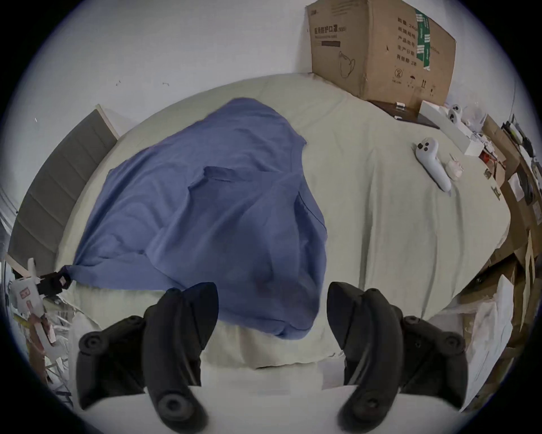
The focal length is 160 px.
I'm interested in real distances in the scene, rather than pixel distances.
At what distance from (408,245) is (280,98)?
20.72 inches

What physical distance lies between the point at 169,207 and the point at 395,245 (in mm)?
338

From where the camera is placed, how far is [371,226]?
0.574 ft

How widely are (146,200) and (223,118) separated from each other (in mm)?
287

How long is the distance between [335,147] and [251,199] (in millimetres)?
179

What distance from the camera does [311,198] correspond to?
207mm

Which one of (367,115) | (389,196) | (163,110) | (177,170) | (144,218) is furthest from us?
(163,110)

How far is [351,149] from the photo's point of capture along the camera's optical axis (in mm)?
253

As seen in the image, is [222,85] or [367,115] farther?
[222,85]

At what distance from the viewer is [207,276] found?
0.609 feet

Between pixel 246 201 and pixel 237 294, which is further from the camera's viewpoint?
pixel 246 201

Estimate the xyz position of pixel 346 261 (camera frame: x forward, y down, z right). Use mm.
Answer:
(159, 48, 83)

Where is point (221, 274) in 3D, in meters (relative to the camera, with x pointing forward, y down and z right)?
(0.187, 0.072, -0.061)

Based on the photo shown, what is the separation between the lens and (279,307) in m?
0.156

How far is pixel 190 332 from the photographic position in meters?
0.063

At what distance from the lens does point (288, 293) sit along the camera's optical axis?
6.45 inches

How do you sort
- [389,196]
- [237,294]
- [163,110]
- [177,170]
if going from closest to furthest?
1. [237,294]
2. [389,196]
3. [177,170]
4. [163,110]

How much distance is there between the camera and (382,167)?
8.81 inches

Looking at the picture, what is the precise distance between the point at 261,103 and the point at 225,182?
1.162 feet

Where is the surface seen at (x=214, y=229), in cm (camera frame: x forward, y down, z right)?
(22.0, 1.8, -8.0)

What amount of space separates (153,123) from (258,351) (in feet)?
3.278

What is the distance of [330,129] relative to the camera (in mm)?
294

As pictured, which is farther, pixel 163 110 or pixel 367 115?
pixel 163 110
